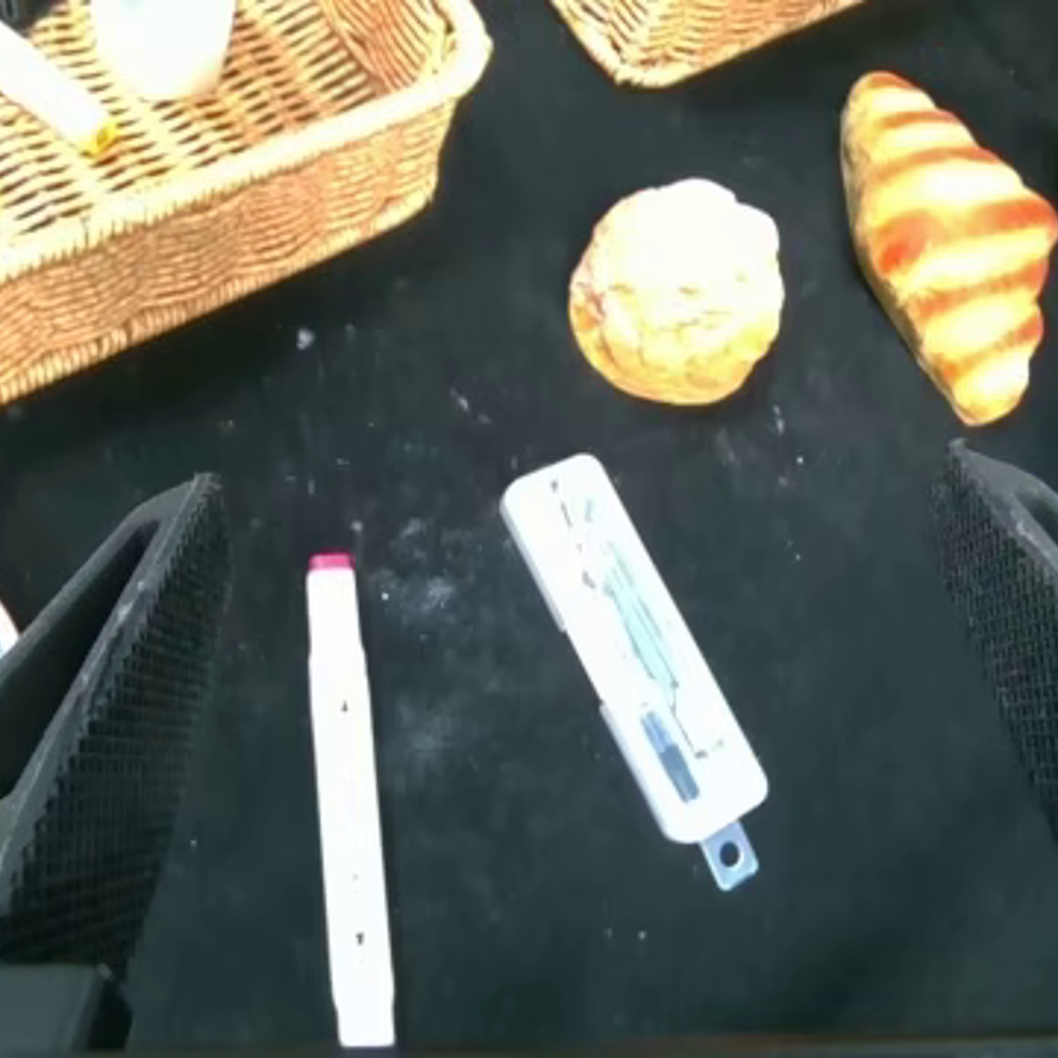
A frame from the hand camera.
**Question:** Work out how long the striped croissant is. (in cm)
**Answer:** It comes to about 13.6 centimeters.

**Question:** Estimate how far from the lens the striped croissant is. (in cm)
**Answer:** Looks like 36.3 centimeters.

